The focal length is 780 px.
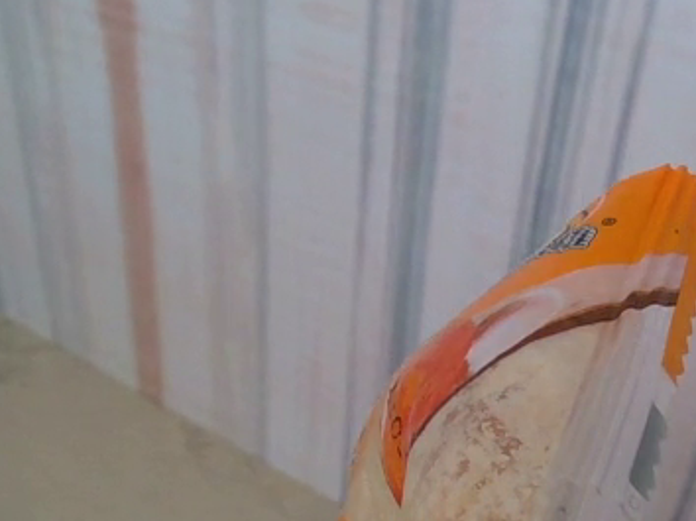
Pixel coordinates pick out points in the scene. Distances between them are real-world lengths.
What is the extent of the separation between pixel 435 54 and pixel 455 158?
0.197 ft

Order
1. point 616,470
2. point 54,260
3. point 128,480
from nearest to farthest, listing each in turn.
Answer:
point 616,470 < point 128,480 < point 54,260

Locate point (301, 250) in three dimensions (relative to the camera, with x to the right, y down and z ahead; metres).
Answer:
(-0.032, -0.007, 0.567)

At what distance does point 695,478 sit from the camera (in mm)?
428

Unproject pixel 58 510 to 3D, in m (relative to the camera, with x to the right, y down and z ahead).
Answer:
(-0.227, 0.198, 0.633)

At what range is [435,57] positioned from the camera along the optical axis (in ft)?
1.464

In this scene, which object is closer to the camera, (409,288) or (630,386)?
(630,386)

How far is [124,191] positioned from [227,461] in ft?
0.800

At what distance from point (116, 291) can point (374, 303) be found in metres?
0.297

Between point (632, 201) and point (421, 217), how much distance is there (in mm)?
407

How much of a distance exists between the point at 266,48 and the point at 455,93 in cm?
14.3

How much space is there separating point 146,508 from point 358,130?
0.355 meters

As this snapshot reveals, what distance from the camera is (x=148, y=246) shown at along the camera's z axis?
2.229 ft

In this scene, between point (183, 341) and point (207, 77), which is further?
point (183, 341)

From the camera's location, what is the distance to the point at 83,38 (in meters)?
0.635

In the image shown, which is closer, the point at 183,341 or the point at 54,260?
the point at 183,341

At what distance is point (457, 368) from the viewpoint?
0.083m

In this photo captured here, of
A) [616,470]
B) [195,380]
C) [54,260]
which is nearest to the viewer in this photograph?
[616,470]

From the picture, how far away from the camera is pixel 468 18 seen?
42.4 cm

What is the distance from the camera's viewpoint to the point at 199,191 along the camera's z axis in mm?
613

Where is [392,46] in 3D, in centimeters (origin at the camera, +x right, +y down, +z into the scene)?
(2.7, -12.5, 46.2)

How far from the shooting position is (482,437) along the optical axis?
7.1cm

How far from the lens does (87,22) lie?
0.625m
